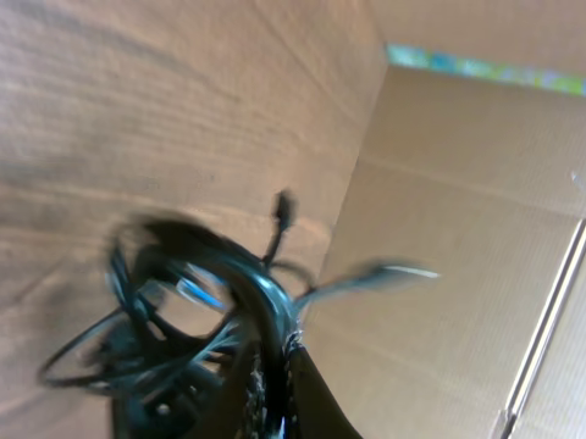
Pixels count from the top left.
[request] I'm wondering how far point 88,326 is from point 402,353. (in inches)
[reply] 25.9
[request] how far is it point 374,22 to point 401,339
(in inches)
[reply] 24.1
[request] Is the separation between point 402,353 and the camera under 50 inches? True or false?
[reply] true
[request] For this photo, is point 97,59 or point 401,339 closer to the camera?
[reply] point 97,59
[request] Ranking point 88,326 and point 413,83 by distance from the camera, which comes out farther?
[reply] point 413,83
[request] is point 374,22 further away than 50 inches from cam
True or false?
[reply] false
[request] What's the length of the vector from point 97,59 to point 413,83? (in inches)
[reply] 28.1
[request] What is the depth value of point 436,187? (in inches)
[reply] 31.8
